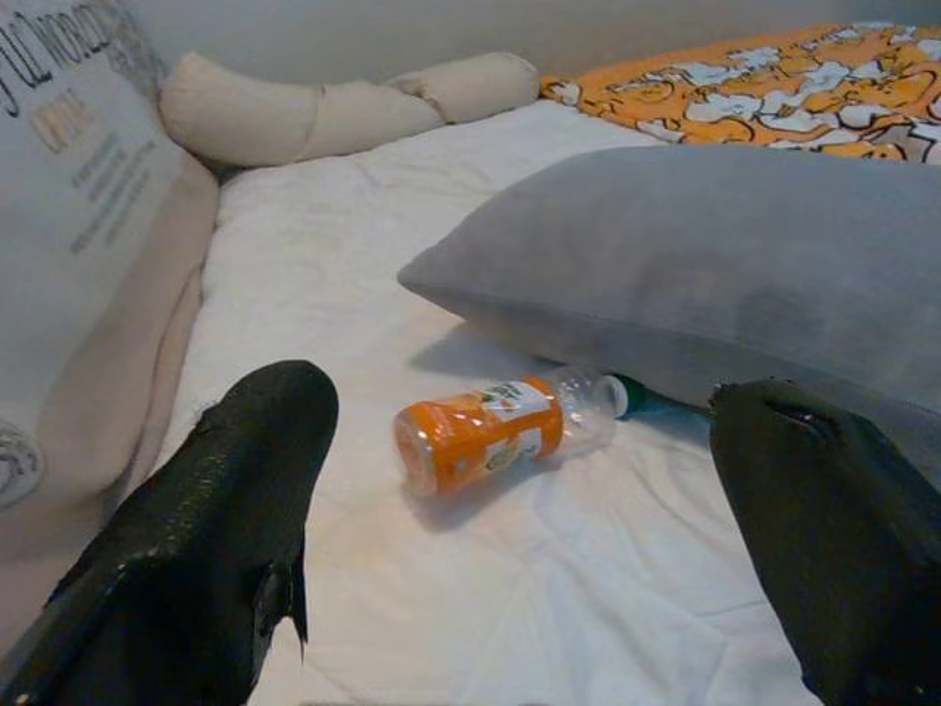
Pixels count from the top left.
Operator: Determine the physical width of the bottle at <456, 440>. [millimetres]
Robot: Around 48 millimetres.
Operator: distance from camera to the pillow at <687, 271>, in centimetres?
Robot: Around 34.9 centimetres.
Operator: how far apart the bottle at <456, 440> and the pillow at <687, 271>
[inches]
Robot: Around 6.5 inches.
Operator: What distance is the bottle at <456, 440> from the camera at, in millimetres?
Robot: Around 339 millimetres.
